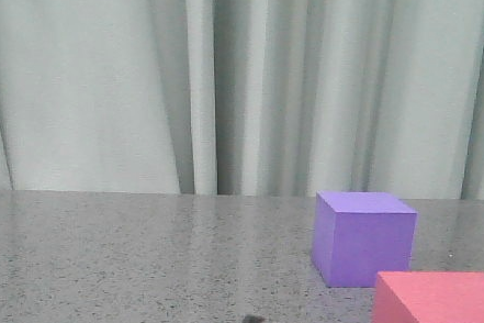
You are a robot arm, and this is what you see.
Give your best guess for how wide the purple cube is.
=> 7.7 centimeters
